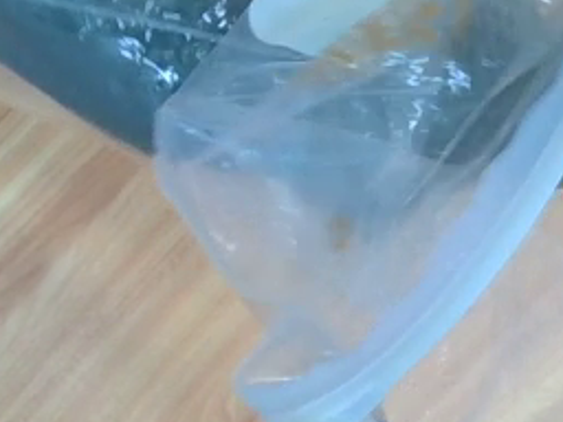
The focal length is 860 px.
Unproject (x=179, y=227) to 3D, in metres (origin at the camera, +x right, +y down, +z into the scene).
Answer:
(-0.033, 0.006, 0.297)

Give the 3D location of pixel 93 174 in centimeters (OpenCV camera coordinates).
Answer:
(-6.0, -1.1, 29.4)

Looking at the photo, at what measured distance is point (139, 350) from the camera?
299 millimetres

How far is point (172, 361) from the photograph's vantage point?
11.81 inches

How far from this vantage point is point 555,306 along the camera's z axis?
30.9 cm

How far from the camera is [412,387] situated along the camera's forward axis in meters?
0.308

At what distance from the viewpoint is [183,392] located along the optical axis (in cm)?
30.1

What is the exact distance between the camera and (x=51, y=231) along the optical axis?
0.294 m

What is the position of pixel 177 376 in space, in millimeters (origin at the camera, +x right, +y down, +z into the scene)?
(-36, 58, 301)

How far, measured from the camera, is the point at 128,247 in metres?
0.296

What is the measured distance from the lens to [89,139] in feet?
0.960

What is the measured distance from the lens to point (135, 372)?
11.79 inches
